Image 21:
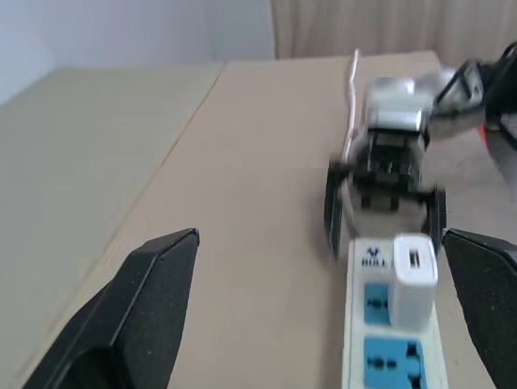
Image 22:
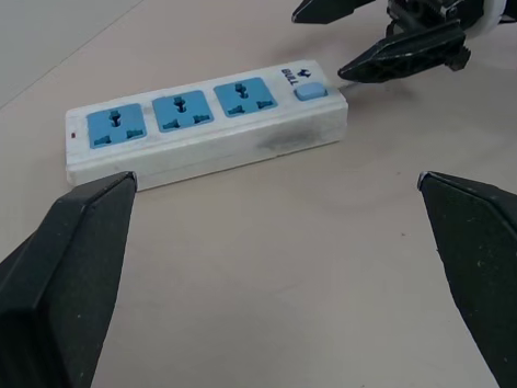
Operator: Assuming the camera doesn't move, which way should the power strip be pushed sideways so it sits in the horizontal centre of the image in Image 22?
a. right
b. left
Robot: a. right
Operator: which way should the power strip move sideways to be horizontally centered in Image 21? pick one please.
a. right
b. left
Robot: b. left
